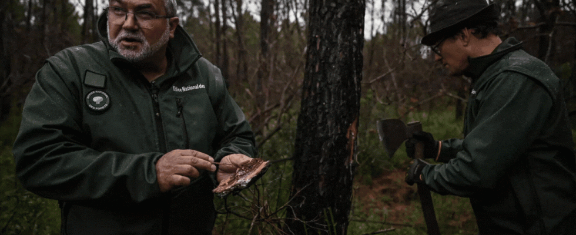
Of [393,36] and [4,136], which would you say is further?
[393,36]

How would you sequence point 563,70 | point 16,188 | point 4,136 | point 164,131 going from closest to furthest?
1. point 164,131
2. point 16,188
3. point 563,70
4. point 4,136

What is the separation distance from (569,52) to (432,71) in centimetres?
320

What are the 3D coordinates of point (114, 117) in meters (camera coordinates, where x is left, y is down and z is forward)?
(0.81, 0.00, 1.66)

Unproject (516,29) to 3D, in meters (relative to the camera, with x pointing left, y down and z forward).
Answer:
(-2.85, -1.09, 4.44)

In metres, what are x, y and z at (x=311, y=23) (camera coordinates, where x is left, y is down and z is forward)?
(-0.19, -0.76, 2.86)

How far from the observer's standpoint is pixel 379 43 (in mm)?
9875

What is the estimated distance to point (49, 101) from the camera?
1542 mm

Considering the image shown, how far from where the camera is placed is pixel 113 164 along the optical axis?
4.94 ft

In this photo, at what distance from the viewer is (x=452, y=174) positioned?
203 cm

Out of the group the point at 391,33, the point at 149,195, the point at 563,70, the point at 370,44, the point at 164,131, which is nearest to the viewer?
the point at 149,195

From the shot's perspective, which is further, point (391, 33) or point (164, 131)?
point (391, 33)

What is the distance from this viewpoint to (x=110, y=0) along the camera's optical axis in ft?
6.13

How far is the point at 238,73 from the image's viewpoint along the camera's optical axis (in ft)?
34.3

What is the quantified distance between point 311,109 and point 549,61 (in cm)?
369

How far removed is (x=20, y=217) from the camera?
132 inches

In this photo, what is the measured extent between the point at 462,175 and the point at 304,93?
1.34 metres

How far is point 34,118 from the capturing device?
1.50 metres

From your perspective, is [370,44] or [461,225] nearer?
[461,225]

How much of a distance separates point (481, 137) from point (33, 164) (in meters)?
2.12

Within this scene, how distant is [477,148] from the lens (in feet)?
6.17

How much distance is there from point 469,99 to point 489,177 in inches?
20.5

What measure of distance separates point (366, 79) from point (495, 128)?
693 centimetres
